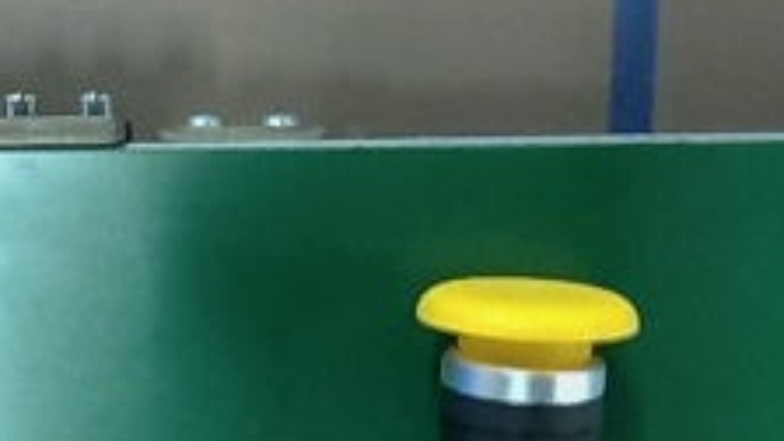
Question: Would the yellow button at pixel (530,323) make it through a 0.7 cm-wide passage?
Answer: nope

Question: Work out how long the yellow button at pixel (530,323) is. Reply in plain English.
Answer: That's around 4.0 cm.

